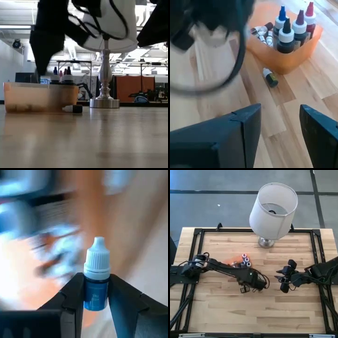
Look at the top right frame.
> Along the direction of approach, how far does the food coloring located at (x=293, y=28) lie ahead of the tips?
7.7 in
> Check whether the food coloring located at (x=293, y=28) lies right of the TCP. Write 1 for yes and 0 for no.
1
